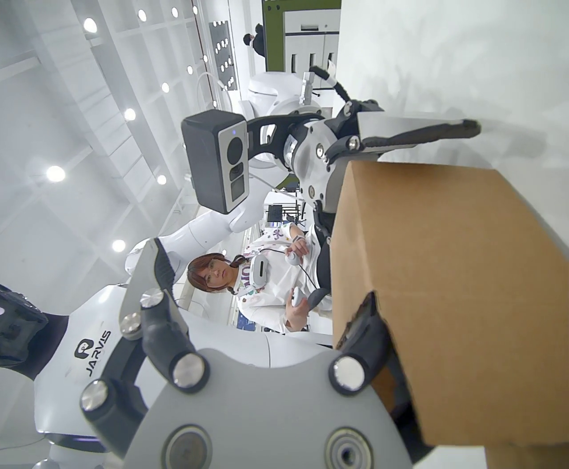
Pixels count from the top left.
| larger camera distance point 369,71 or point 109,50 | point 109,50 |
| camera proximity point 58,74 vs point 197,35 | point 58,74 |
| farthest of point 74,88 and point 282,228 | point 74,88 |
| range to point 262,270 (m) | 1.01 |
